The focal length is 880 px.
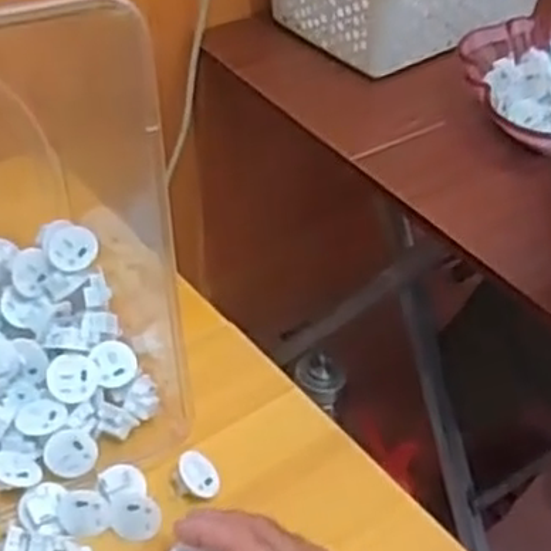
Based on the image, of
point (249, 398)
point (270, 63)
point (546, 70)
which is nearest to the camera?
point (249, 398)

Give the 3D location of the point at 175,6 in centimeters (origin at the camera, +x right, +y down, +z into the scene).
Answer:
(-10.4, -28.1, 94.4)

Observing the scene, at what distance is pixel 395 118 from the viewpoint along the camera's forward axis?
2.911 ft

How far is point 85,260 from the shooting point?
0.600m

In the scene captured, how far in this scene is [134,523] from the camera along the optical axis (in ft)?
1.781

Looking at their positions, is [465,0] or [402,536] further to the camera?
[465,0]

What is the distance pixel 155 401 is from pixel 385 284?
0.441m

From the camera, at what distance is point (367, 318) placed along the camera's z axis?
1.094 metres

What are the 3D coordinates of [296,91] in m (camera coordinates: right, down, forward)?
(0.022, -0.190, 0.927)

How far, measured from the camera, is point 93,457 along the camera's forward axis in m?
0.569

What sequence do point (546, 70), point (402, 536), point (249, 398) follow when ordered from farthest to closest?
1. point (546, 70)
2. point (249, 398)
3. point (402, 536)

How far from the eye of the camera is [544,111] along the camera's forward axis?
844mm

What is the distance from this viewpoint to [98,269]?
60.4 centimetres

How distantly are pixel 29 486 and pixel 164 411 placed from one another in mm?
102

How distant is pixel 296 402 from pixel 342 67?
0.444 m

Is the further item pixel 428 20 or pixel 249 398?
pixel 428 20

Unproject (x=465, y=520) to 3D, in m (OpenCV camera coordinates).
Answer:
(0.230, 0.297, 1.050)

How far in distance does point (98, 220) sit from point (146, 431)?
14.9 centimetres

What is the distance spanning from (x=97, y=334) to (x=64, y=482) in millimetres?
103

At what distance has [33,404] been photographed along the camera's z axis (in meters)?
0.577

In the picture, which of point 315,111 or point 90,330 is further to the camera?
point 315,111

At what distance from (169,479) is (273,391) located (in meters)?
0.103

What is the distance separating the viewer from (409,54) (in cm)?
92.6
